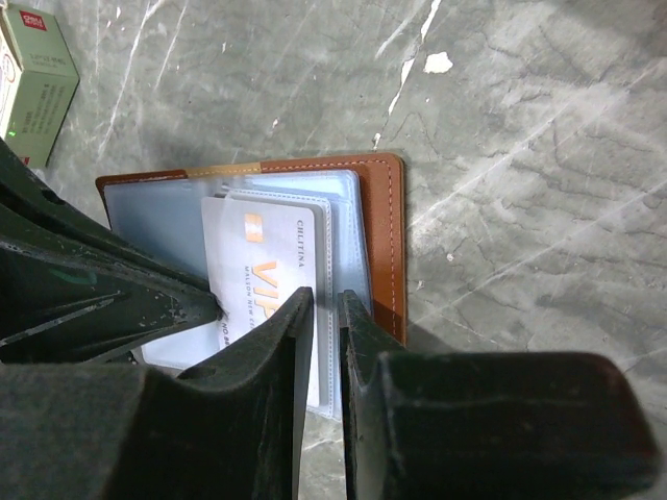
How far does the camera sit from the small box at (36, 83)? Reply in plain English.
Its depth is about 26.4 cm.
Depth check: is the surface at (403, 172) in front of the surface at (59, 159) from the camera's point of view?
Yes
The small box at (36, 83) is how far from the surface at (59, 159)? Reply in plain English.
Best guess: 7.3 cm.
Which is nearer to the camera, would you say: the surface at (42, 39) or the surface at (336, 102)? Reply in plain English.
The nearer one is the surface at (336, 102).
